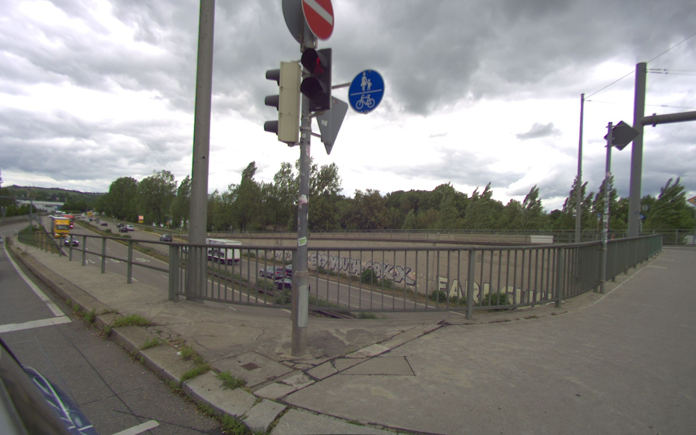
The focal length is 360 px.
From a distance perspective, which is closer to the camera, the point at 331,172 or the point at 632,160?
the point at 632,160

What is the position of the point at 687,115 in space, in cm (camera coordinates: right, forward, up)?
(1288, 1351, 366)

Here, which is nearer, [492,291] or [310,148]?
[310,148]

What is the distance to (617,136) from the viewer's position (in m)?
6.96

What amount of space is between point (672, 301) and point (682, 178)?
37.4 m

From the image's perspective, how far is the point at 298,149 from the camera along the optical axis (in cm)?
382

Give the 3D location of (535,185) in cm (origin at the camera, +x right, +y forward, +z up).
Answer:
(2270, 4247, 352)

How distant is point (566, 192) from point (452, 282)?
20.8m

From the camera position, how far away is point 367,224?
185 feet

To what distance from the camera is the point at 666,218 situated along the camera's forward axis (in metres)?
34.0

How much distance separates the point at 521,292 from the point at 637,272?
22921 mm

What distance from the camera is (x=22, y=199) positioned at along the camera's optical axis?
6725cm

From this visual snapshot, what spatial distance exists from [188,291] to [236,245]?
3265 cm

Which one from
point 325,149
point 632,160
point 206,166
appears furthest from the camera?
point 632,160

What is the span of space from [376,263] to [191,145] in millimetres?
38113

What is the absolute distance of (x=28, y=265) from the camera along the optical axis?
39.2ft

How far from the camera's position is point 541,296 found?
30405 mm

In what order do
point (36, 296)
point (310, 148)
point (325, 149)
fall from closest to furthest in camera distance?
point (310, 148), point (325, 149), point (36, 296)

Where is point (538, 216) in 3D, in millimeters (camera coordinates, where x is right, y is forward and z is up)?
(22411, 41325, 11)

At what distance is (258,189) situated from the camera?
260ft

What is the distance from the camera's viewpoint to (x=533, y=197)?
4170 cm

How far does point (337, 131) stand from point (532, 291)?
104 feet

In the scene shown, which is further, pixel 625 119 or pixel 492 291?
pixel 492 291
